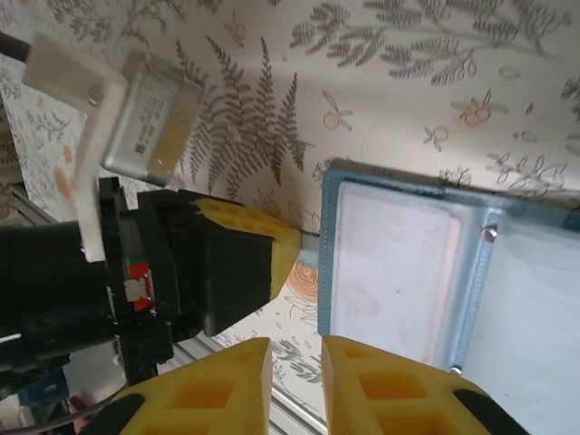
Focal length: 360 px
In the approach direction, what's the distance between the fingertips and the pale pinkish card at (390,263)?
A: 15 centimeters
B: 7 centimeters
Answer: B
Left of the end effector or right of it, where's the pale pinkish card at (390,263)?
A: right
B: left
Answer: A
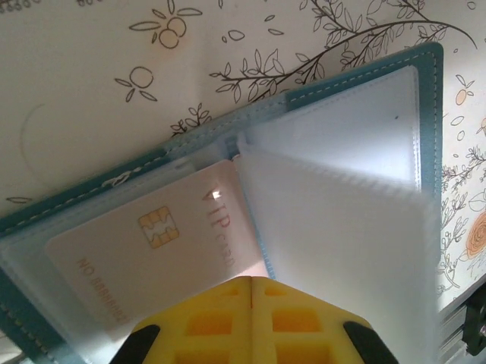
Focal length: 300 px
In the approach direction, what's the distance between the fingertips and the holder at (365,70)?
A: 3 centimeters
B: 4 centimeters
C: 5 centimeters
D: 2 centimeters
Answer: C
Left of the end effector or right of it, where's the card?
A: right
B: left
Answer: B
